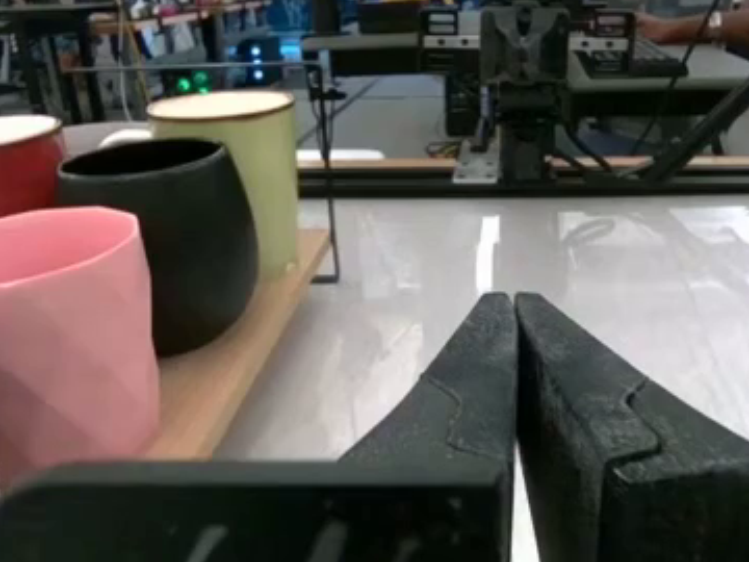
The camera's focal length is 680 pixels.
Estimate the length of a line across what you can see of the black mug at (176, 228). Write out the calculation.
Actual size: about 12.2 cm
Edges: (123, 147), (236, 319)
Apparent size = sqrt((236 - 123)^2 + (319 - 147)^2) = 206 px
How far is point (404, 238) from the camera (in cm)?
66.0
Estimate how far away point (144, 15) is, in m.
4.005
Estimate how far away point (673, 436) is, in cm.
6.2
